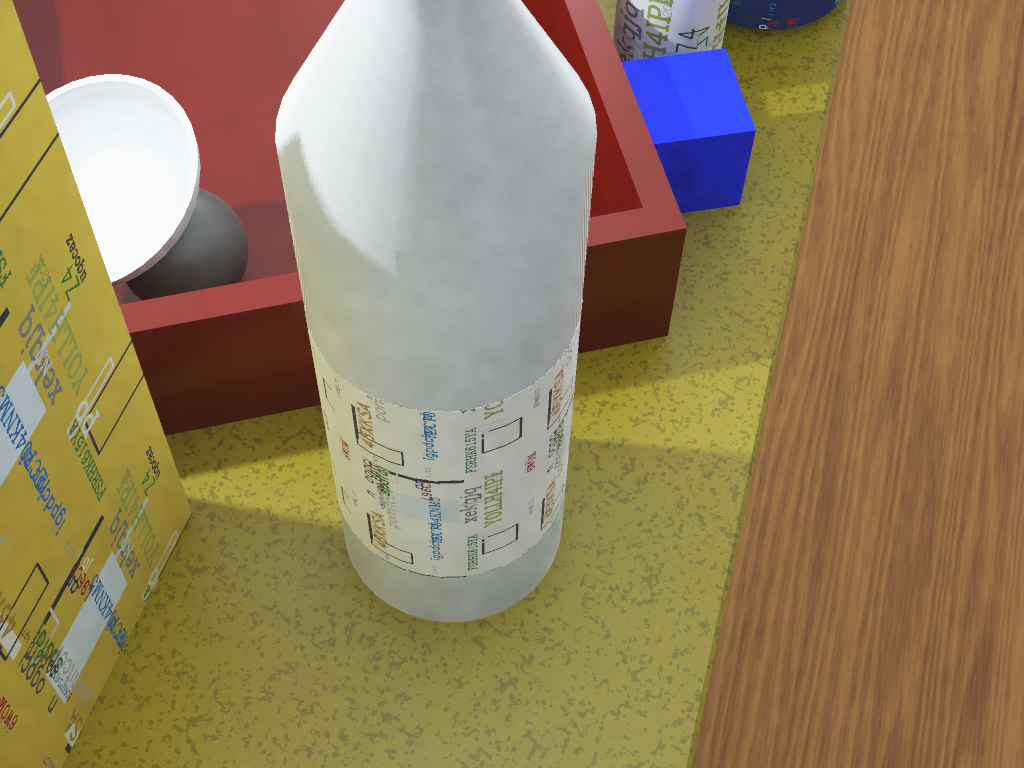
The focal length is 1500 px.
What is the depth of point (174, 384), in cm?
59.8
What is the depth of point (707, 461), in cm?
62.4
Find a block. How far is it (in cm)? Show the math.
Pixel: (696, 125)
Endpoints: (673, 55), (729, 205)
Apparent span = √((729 - 673)² + (205 - 55)²) = 160 px
Real span ≈ 7.3 cm
Distance from the camera = focal length · real span / apparent span = 1500 · 7.3 / 160 = 68.4 cm
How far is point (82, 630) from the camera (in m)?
0.532
